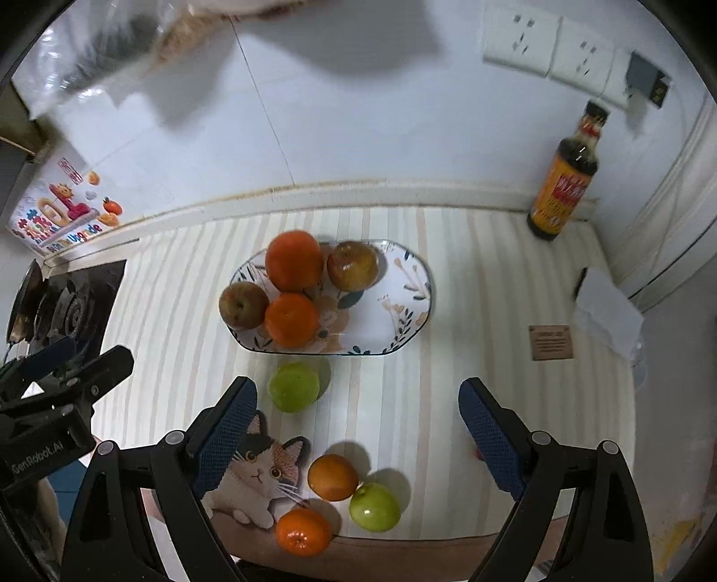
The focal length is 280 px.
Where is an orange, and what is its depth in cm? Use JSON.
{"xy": [295, 259], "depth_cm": 31.8}
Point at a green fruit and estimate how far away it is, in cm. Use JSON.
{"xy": [295, 383], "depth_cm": 28.7}
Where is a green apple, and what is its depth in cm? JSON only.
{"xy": [374, 510], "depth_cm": 22.2}
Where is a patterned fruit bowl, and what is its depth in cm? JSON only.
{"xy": [377, 320], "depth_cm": 34.5}
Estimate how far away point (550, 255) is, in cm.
36.0
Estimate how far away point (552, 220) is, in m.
0.328
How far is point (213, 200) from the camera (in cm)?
43.4
